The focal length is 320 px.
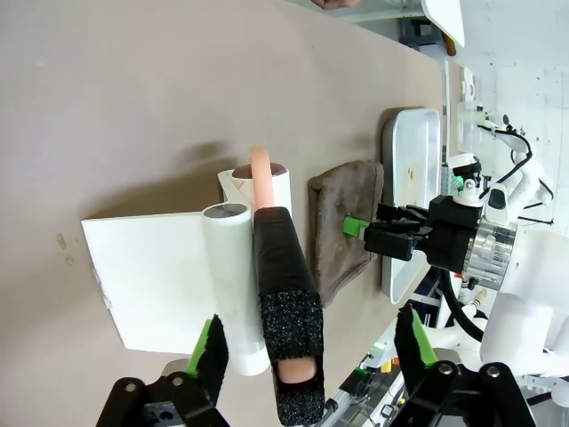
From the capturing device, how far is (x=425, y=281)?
212.1 centimetres

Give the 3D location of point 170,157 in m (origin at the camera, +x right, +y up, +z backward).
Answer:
(-0.083, 0.044, -0.221)

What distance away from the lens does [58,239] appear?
0.544ft

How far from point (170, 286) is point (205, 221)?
5.9 cm

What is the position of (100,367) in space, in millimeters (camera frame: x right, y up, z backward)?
(-138, -112, -196)

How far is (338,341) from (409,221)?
22.8 cm

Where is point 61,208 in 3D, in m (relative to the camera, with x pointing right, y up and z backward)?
(-0.137, 0.006, -0.166)

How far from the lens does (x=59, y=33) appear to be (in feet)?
0.451

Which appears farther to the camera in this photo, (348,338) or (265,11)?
(348,338)

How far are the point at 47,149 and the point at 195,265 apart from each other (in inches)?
4.55

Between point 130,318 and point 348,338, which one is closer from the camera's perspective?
point 130,318

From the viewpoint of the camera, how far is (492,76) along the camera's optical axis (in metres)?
2.583

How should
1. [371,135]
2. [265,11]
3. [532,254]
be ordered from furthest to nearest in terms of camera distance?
[371,135], [532,254], [265,11]

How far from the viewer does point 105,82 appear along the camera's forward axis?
0.171m

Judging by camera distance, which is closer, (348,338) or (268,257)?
(268,257)

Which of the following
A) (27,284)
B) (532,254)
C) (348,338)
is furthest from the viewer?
(348,338)

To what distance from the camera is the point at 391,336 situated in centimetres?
85.4

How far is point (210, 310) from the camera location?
189mm

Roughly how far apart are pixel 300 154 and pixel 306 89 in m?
0.071

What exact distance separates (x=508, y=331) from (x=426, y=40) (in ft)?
10.649

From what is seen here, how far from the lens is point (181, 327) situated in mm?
196

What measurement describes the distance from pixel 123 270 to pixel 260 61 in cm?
21.0

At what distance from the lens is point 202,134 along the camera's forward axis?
24.0 cm
